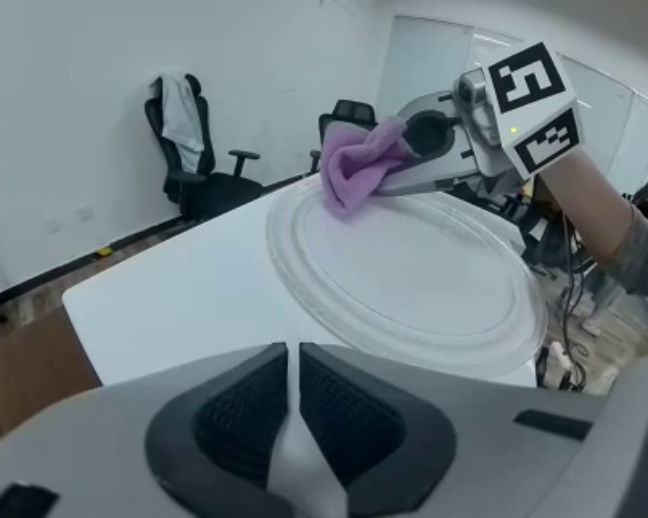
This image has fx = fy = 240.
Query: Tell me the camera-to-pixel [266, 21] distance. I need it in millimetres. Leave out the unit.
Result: 1341
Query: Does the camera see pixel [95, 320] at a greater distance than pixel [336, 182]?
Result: No.
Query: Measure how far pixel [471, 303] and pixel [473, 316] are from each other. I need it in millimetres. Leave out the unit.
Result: 12
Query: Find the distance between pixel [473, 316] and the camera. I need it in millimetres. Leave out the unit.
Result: 176
